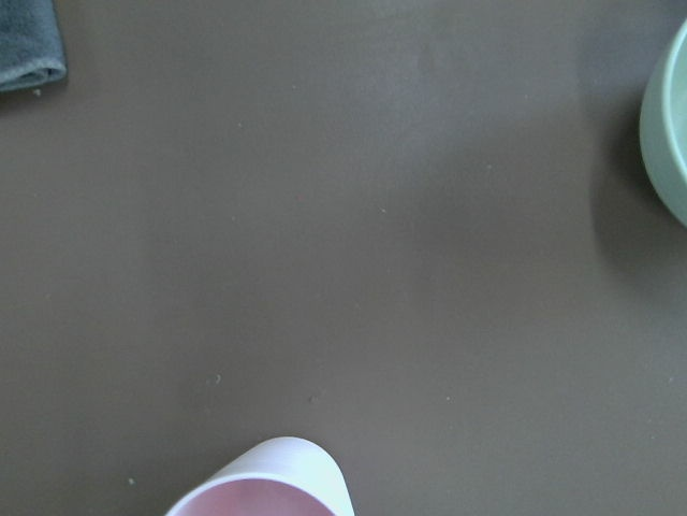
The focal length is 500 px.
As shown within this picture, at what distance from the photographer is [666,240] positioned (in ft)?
0.82

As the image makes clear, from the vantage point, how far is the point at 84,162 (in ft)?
0.85

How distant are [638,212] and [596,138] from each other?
0.04 m

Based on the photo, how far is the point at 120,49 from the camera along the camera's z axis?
10.42 inches

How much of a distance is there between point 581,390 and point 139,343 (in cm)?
22.3

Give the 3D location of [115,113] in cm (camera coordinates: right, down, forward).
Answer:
(-12.1, -7.5, 26.2)

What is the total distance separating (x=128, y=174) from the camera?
0.26 m

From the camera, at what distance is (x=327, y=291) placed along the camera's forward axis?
0.25 metres

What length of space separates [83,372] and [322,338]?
0.12m

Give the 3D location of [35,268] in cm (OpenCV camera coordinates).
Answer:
(-16.0, 0.6, 25.7)

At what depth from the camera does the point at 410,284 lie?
25.2 centimetres

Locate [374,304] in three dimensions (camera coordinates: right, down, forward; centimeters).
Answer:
(1.5, 2.4, 25.1)

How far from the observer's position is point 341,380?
249mm

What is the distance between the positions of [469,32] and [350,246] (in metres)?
0.13

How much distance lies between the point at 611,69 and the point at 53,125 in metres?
0.29

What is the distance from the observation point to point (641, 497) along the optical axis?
24.1cm

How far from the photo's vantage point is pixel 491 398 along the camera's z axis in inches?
9.70

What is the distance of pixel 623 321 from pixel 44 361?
293 millimetres
